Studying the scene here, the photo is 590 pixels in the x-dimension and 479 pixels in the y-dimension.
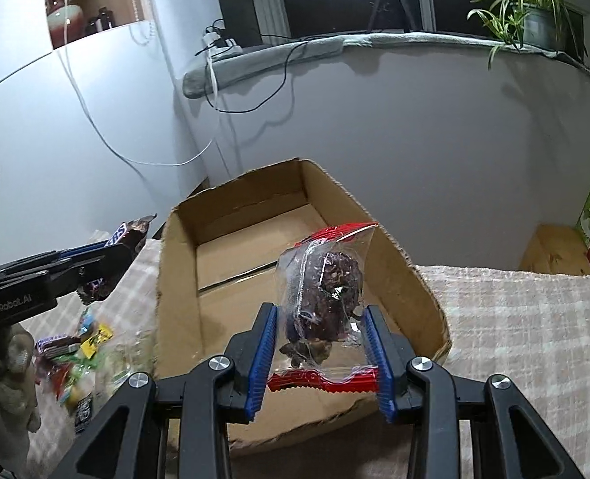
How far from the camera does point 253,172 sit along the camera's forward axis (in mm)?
306

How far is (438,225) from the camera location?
2.111 ft

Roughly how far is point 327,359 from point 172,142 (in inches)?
28.79

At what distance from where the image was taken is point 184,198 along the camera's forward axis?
0.729 meters

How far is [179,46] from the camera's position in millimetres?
575

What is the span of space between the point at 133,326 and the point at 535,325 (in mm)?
398

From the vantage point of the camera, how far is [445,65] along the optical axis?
39.5 cm

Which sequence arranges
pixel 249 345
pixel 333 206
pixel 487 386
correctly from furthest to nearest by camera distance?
pixel 333 206 → pixel 249 345 → pixel 487 386

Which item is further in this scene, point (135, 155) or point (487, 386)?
point (135, 155)

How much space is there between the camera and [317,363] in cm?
9.1

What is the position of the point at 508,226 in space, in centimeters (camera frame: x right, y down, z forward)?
(56.6, -3.7, 56.5)

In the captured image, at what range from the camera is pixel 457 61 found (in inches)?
14.94

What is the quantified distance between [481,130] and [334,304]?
0.575m

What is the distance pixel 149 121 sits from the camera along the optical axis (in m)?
0.568

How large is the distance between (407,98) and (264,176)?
0.378 m

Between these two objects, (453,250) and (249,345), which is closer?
(249,345)

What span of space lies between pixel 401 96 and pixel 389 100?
27 millimetres

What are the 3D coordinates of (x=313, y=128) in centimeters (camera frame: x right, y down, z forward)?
(4.1, -25.7, 59.7)

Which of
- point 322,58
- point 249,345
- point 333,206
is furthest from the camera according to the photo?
point 322,58

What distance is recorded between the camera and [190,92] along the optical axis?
604 millimetres

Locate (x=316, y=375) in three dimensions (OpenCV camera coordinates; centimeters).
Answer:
(0.7, 4.8, 8.7)

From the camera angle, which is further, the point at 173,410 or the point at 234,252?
the point at 234,252

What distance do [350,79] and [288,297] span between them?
0.534m
